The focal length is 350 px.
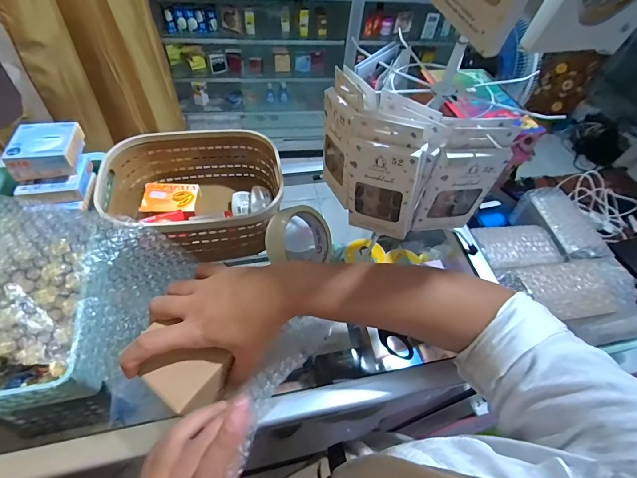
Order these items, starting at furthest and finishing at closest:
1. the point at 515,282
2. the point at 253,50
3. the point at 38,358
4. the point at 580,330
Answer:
the point at 253,50, the point at 580,330, the point at 515,282, the point at 38,358

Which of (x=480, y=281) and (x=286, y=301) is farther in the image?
(x=480, y=281)

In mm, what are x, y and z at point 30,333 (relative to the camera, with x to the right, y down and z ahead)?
(-253, 83, 303)

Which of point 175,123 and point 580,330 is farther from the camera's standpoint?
point 175,123

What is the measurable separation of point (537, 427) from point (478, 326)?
9.7cm

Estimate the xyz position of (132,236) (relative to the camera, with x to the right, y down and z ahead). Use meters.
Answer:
(-0.197, -0.003, 0.366)

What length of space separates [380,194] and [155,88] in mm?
1240

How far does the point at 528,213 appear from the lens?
0.70 metres

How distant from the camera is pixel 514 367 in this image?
0.994 ft

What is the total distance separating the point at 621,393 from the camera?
247 mm

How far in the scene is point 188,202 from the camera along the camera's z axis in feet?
1.62

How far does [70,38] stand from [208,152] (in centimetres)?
68.9

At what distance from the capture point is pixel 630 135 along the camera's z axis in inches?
82.87

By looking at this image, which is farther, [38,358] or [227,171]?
[227,171]

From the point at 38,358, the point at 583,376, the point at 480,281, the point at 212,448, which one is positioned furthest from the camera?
the point at 480,281

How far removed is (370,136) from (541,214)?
1.679ft

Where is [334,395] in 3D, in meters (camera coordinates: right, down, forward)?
(0.019, 0.180, 0.397)

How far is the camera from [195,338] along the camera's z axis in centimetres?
30.4

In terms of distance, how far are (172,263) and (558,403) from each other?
0.39m

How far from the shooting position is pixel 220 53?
162.0 cm

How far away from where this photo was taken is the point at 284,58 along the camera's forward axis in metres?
1.71

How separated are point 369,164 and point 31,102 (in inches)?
36.90

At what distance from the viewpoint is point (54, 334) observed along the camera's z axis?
311 mm
